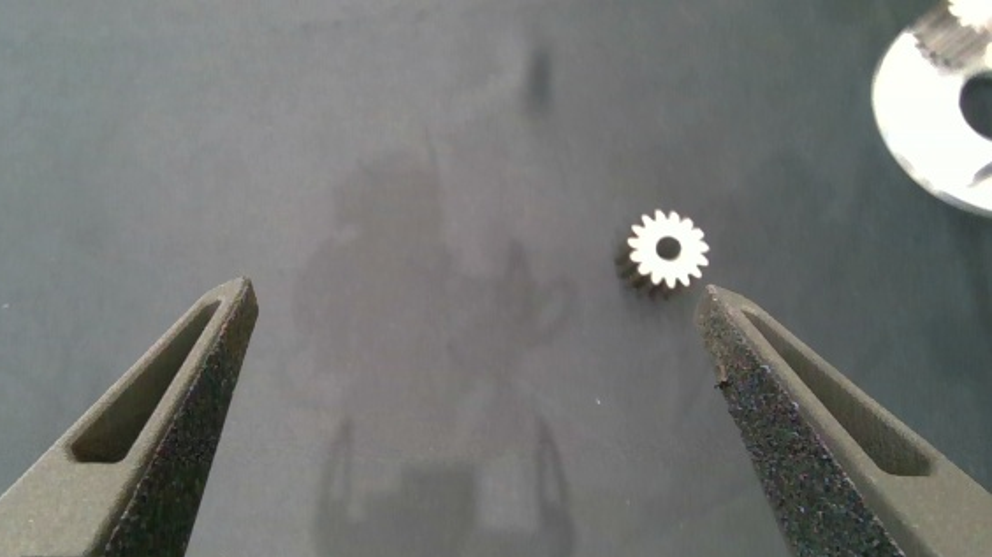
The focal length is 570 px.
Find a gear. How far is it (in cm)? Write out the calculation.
Pixel: (662, 262)
Edges: (628, 243), (706, 258)
Size in pixels = √((706 - 628)² + (258 - 243)²) = 79 px
Real size ≈ 4.2 cm
Depth = focal length · real size / size in pixels = 570 · 4.2 / 79 = 30.3 cm
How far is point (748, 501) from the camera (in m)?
0.298
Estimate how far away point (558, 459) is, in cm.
30.3
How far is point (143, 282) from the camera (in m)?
0.322
